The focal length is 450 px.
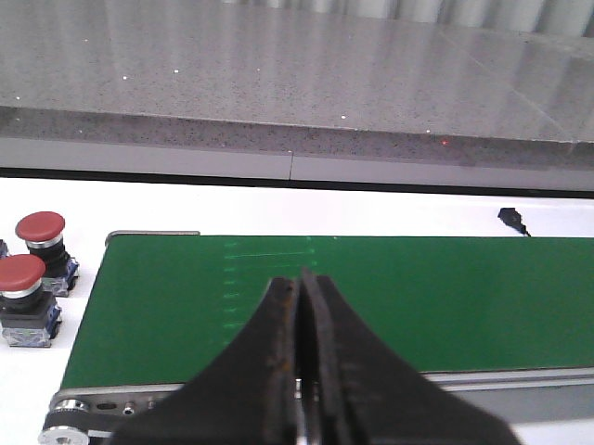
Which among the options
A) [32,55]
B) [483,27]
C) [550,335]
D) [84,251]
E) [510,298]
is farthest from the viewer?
[483,27]

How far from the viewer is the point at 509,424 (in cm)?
36.8

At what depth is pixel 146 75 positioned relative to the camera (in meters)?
0.64

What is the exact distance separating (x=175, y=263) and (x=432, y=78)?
1.852 ft

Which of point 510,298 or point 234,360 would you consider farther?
point 510,298

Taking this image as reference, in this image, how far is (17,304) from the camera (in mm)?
352

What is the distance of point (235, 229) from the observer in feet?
1.75

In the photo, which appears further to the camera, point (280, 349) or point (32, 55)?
point (32, 55)

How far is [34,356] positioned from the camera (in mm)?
373

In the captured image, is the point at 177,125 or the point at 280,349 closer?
the point at 280,349

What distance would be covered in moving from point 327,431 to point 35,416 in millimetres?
352

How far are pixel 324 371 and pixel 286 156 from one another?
530 mm

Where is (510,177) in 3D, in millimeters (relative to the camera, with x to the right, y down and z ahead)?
(303, -35, 652)

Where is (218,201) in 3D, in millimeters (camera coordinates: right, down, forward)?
(-100, 0, 576)

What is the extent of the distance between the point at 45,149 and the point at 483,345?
52.7 cm

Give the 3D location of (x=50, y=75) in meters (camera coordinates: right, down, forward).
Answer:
(-0.325, -0.166, 0.604)

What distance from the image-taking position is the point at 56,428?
0.26 metres

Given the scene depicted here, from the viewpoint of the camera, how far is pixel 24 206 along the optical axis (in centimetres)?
52.8

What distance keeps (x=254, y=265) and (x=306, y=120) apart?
24.9 cm

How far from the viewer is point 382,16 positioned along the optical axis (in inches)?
43.74

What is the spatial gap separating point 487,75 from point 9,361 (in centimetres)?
79.9

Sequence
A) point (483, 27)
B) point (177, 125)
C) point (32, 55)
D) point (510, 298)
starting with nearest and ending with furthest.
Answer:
point (510, 298) < point (177, 125) < point (32, 55) < point (483, 27)

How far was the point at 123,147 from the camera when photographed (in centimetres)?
56.9
